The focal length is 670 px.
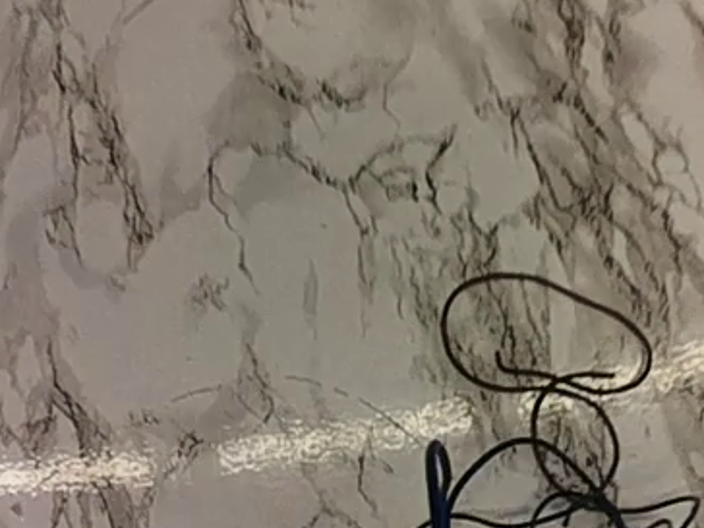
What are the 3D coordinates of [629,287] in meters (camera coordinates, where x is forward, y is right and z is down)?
(0.227, 0.100, 0.009)

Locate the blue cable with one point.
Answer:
[441,486]

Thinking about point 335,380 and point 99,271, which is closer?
point 335,380

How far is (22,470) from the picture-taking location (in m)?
0.26

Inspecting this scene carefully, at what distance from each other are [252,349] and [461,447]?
0.282 feet

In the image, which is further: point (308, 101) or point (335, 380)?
point (308, 101)

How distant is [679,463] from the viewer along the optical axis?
21.0 centimetres

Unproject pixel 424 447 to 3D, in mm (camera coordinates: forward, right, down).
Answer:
(230, 25, 65)

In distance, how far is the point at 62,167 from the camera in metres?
0.29

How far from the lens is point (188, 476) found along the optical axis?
9.70 inches

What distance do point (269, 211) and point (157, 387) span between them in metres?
0.08

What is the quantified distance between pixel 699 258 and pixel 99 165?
25.3 centimetres

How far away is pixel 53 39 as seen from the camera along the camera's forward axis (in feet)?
1.02

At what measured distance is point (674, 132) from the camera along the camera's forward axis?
0.770ft

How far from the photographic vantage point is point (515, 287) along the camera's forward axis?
23.6 cm

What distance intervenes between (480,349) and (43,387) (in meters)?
0.18

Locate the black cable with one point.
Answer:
[546,335]

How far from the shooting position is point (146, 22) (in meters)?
0.30
